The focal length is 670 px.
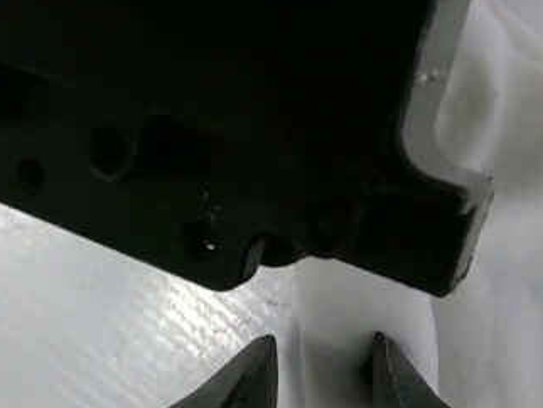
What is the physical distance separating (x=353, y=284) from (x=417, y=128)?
10.9 cm

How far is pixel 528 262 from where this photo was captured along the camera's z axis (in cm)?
15.2

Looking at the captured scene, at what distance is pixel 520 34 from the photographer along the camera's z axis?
155 mm

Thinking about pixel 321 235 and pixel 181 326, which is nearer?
pixel 321 235

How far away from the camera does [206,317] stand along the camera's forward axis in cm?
16.6

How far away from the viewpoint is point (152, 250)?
0.065m

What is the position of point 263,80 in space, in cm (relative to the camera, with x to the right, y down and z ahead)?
(0.0, -0.9, 5.1)

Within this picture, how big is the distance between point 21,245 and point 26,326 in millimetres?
21

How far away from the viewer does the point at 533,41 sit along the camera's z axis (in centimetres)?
15.4

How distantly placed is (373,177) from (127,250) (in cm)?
2.8

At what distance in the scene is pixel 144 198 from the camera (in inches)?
2.49

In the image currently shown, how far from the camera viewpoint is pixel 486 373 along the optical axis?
15.3cm

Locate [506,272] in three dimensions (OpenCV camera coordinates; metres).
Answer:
(0.056, 0.016, 0.153)

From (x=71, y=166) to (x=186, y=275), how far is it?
1.5 centimetres

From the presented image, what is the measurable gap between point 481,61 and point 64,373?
0.422 ft

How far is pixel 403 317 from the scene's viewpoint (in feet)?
0.504

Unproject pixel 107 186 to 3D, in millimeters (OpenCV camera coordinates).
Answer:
(-15, -2, 65)

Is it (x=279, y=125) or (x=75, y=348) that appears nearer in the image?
(x=279, y=125)

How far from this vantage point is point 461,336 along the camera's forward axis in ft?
0.506

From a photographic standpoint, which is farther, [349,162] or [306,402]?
[306,402]

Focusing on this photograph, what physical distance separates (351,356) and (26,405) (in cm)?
8.6
